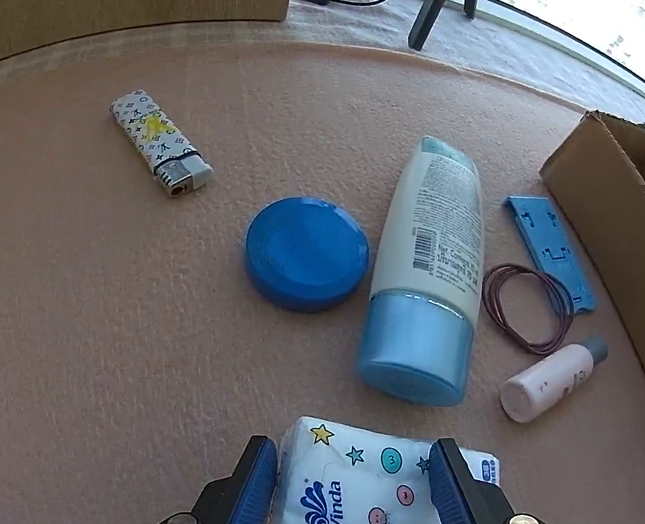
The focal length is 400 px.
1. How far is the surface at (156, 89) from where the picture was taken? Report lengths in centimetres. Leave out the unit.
21.6
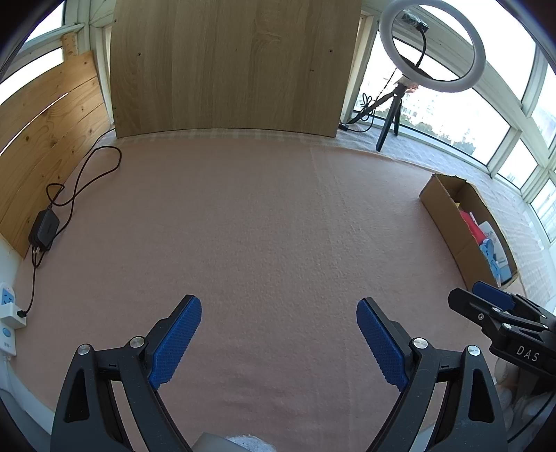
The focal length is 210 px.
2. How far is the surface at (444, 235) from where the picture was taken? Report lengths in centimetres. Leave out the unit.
31.2
